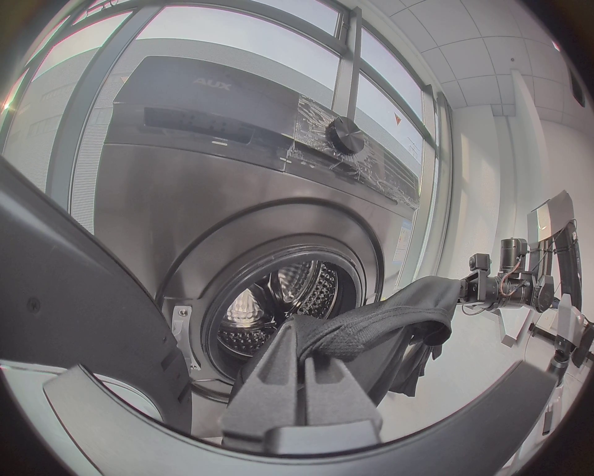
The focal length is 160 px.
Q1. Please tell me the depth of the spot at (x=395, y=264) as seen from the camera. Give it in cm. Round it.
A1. 37cm

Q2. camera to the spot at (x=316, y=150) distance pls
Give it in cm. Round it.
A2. 19cm

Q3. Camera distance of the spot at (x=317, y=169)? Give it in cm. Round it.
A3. 20cm

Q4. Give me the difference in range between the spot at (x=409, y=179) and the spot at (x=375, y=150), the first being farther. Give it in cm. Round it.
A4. 7cm

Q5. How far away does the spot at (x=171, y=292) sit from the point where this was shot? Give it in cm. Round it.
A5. 16cm

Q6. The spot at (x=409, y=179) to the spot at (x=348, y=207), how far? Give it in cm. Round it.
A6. 22cm

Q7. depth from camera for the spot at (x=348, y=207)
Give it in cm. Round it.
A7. 25cm

